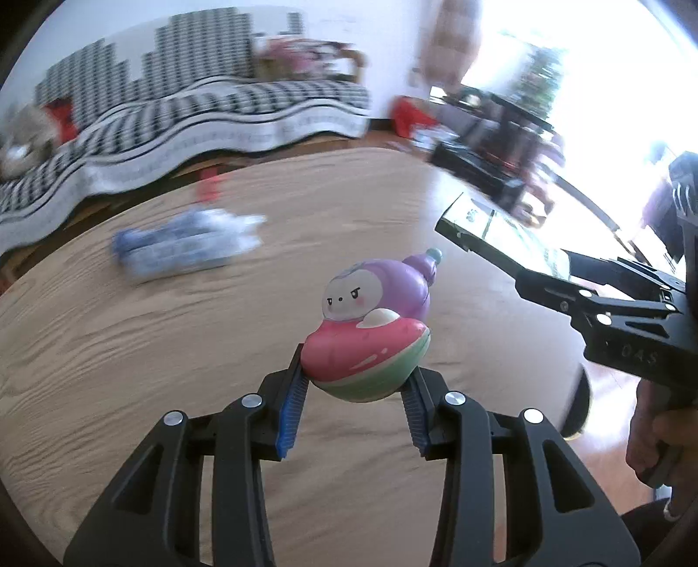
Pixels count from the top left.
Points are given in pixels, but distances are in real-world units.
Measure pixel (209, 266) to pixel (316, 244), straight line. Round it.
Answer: 11 cm or so.
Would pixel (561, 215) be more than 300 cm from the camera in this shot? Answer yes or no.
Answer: no
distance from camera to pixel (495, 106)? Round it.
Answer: Approximately 116 cm.
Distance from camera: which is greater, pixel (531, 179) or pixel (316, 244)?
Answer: It's pixel (531, 179).
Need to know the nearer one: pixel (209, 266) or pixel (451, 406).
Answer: Pixel (451, 406), by the look of it.
